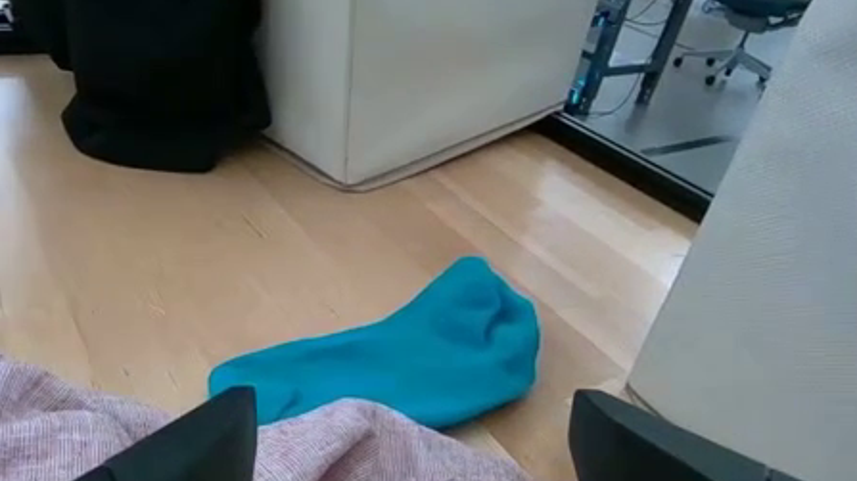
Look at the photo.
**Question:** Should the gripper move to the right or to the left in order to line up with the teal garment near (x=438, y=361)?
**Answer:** right

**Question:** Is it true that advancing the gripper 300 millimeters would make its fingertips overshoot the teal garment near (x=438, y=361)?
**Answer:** yes

